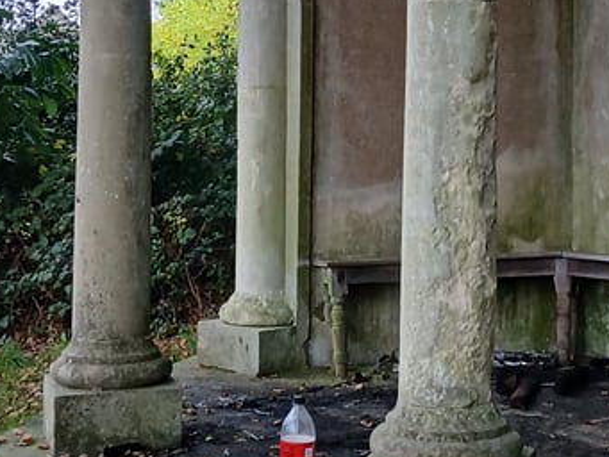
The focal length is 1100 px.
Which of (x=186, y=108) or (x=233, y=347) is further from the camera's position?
(x=186, y=108)

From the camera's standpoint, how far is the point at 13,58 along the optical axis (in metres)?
10.6

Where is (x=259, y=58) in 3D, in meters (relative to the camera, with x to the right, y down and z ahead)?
(-0.30, -1.14, 7.38)

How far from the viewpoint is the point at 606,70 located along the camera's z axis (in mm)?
7738

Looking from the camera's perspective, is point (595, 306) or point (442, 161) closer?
point (442, 161)

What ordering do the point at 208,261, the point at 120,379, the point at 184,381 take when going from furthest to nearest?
the point at 208,261 → the point at 184,381 → the point at 120,379

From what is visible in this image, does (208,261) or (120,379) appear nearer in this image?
(120,379)

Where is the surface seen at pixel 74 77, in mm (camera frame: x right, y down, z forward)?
(-2362, -1558, 11487)

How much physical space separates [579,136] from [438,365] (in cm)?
443

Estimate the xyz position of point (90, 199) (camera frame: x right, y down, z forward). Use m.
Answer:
(-1.00, -0.14, 5.25)

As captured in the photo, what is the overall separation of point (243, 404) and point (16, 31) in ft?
23.9

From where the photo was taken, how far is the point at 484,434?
3921mm

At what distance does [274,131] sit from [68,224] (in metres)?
3.36

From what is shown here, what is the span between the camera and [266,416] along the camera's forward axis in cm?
605

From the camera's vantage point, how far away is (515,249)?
7847 mm

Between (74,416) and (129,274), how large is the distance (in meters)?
0.69

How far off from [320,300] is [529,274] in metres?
1.47

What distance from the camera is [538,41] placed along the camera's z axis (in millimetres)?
7826

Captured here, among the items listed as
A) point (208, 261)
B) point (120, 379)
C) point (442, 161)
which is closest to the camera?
point (442, 161)

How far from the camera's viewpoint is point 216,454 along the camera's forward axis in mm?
5289

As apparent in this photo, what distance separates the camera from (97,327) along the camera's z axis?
17.4 feet

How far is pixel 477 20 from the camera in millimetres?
3869

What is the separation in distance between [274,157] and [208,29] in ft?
48.3
